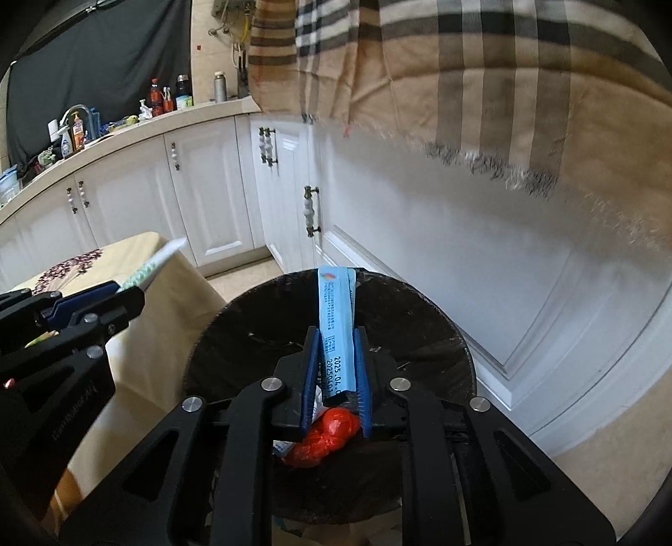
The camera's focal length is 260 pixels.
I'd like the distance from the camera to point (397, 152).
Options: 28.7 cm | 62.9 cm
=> 28.7 cm
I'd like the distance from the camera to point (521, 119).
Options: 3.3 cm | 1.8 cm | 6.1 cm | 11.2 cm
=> 11.2 cm
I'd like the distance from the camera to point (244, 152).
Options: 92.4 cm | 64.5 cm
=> 92.4 cm
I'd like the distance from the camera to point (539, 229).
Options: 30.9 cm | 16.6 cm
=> 16.6 cm
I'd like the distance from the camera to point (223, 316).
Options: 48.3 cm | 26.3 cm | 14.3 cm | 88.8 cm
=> 26.3 cm
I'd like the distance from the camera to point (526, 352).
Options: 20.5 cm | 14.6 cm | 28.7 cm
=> 20.5 cm
